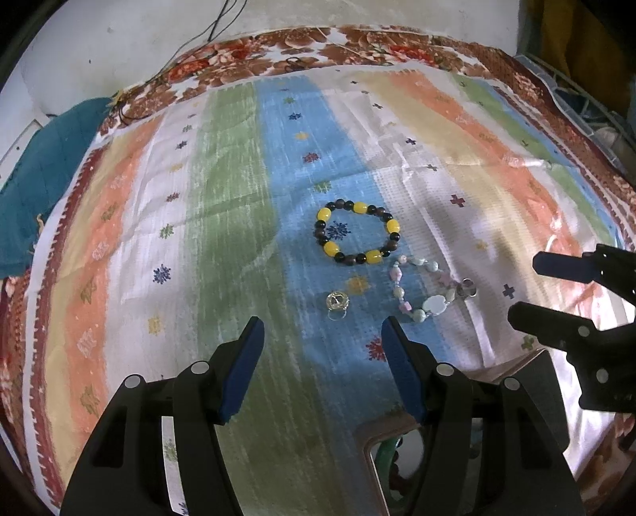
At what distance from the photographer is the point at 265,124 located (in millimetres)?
331

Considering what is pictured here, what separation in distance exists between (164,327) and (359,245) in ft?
0.654

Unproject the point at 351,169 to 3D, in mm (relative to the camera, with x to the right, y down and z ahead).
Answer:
(34, -110, 272)

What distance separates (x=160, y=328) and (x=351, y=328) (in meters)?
0.174

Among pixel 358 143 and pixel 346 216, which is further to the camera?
pixel 358 143

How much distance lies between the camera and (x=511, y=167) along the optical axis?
284mm

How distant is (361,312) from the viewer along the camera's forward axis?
7.75 inches

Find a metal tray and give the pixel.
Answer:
(367, 445)

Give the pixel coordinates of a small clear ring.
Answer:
(336,304)

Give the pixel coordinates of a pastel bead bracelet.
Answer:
(421, 292)

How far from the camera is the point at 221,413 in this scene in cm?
6.0

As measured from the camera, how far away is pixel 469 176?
0.263 m

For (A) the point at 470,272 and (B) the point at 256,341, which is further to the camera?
(A) the point at 470,272

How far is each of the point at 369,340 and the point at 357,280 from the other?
0.054 m

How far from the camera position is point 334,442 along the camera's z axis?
0.473ft

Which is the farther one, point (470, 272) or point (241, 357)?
point (470, 272)

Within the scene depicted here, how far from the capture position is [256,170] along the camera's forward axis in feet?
0.924

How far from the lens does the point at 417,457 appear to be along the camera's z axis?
13.3 cm

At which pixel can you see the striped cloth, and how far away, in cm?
(238, 199), 26.1 cm

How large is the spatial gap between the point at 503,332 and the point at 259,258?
0.793ft

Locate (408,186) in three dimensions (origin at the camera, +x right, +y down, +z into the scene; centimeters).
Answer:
(9.7, -8.6, 25.6)
